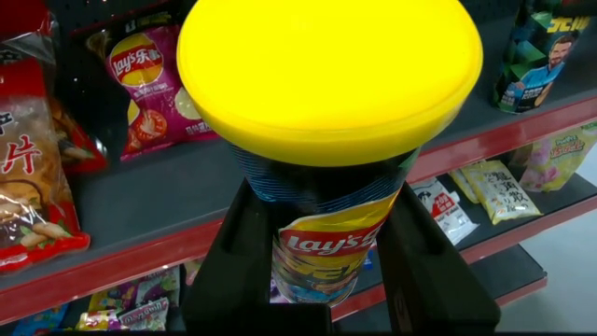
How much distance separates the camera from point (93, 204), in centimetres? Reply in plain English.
Measured from the camera, point (93, 204) is 39.9cm away.
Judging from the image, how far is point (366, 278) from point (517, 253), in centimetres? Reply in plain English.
The real-world distance between point (366, 278) and point (517, 253) is approximately 79.9cm.
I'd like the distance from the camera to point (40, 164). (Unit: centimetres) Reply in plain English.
From the viewpoint of this photo, point (40, 164) is 36.6cm away.
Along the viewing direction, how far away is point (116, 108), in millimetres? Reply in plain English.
Point (116, 108) sits 534mm from the camera.
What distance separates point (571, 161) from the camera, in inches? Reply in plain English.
The camera sees point (571, 161) at a depth of 30.9in.
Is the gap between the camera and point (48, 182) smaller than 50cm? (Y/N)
Y.
